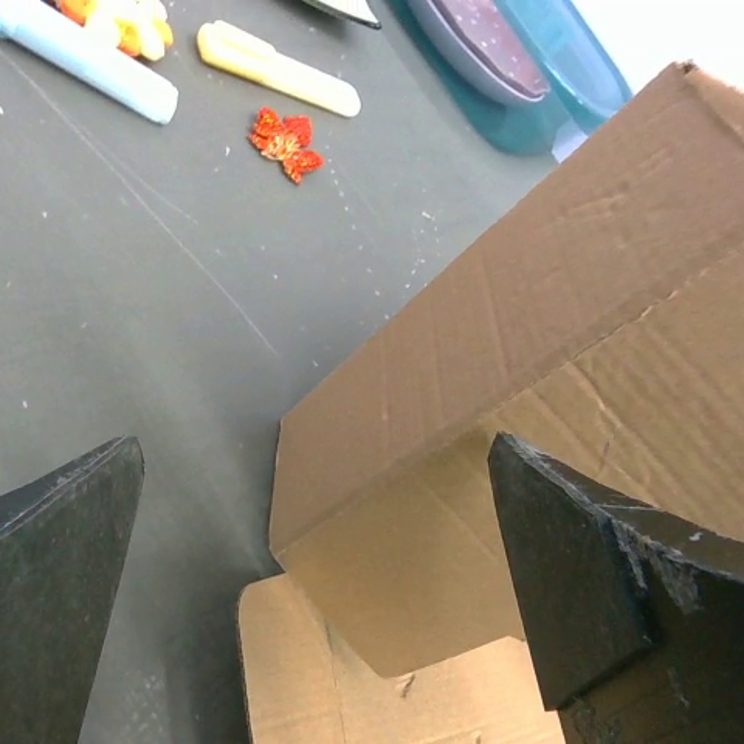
Operator: Quick check: fingertips to the blue marker, along the approach axis, how far (centimeters)? A rough figure will do.
Robot: Approx. 19 cm.
Operator: how much further does the gripper need to advance to be level with the box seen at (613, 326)
(Unit: centimeters) A rough figure will do.
Robot: Still 1 cm.
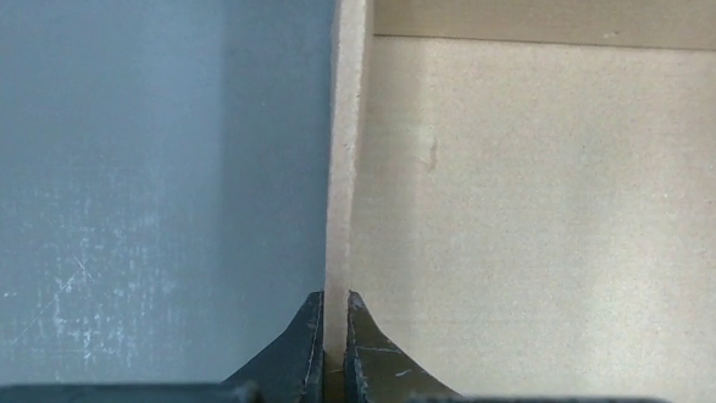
Operator: Quick check: fingertips to the box seen at (522, 210), along the approach axis, how far (centimeters)? A rough figure will do.
Robot: Approx. 3 cm.
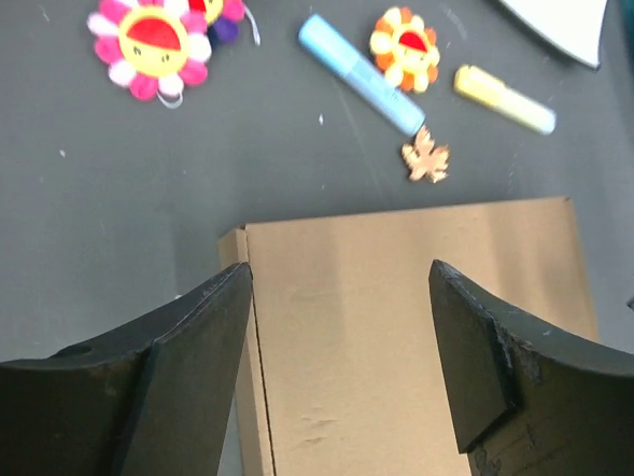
Operator: Quick check: fingertips to the yellow marker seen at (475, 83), along the approach axis, how far (centimeters)? A rough figure will do.
Robot: Approx. 25 cm.
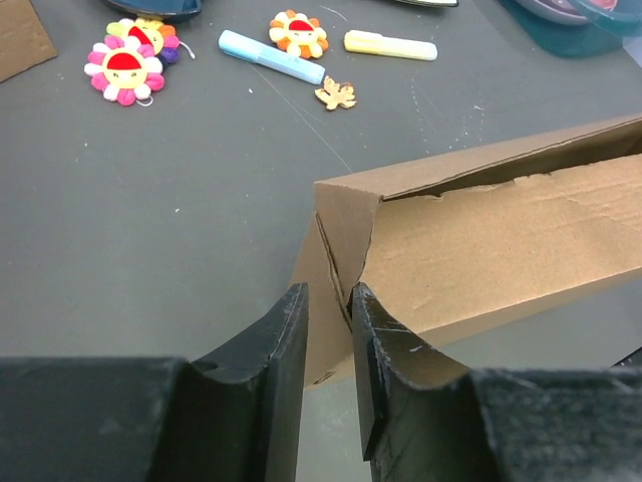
Operator: Quick check: fingertips to the box seen at (468, 241), along the approach axis, how far (centimeters)? A rough figure will do.
Robot: Approx. 3 cm.
